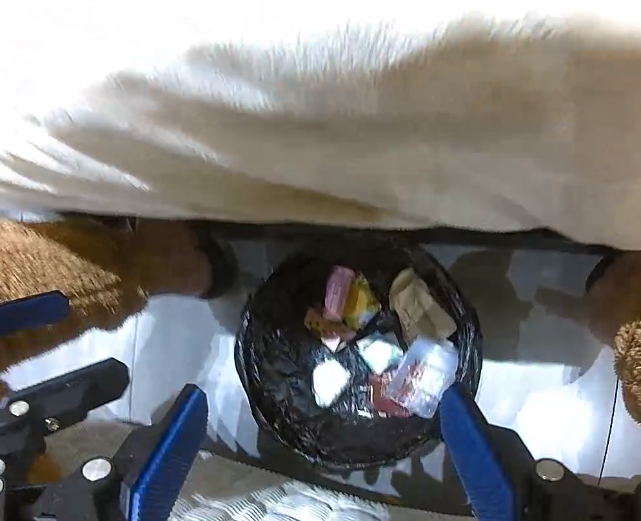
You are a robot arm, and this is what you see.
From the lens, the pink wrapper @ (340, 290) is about 0.47 m away.
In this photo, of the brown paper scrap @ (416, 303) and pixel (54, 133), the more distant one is the brown paper scrap @ (416, 303).
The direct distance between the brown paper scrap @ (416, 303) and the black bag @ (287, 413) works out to 0.19 m.
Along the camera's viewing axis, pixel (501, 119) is 0.11 m out.
